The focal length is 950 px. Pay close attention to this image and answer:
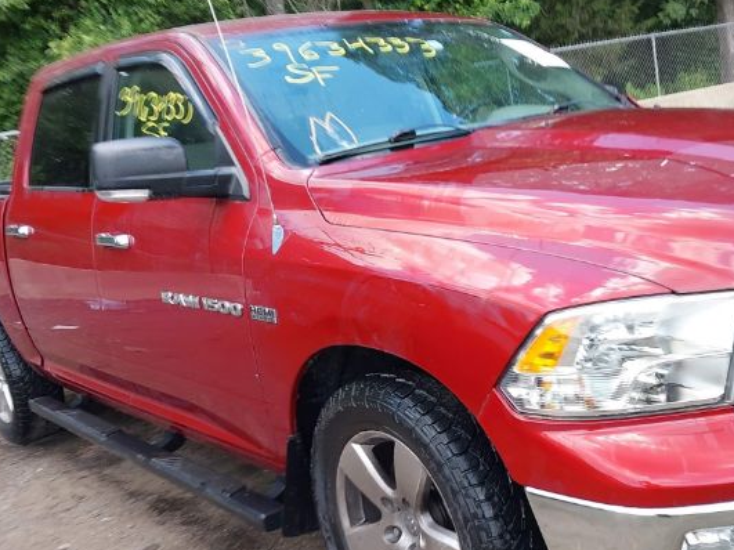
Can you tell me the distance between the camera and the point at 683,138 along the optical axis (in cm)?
275

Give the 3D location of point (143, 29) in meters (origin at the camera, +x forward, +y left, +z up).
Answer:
(13.46, 3.09, 3.39)

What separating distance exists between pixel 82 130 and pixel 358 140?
5.17ft

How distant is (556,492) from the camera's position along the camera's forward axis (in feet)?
6.98

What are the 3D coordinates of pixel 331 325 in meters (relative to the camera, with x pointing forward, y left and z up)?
(2.68, 0.10, -0.14)

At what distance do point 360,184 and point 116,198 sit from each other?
116cm

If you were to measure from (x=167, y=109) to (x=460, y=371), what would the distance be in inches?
71.3

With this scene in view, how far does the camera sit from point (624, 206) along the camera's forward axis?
7.32ft

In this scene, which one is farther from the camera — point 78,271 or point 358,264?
point 78,271

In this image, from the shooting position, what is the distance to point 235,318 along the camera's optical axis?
3.09 metres

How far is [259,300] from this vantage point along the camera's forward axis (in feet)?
9.67

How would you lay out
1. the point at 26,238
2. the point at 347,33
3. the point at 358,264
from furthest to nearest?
the point at 26,238 → the point at 347,33 → the point at 358,264

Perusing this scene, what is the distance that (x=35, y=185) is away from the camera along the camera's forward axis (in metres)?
4.51

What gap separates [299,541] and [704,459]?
7.18 feet

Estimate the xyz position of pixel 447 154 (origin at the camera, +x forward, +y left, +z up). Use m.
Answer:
(3.08, -0.26, 0.39)

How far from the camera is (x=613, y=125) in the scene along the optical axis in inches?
124

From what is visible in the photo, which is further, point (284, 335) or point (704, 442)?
point (284, 335)

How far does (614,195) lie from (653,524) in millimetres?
785

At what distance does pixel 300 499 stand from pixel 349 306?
2.90 feet

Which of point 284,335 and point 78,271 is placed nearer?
point 284,335

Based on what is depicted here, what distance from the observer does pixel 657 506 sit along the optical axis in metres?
2.00

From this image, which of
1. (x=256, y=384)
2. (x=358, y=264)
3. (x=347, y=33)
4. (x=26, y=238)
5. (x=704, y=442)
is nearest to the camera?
(x=704, y=442)

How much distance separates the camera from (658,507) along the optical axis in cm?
201
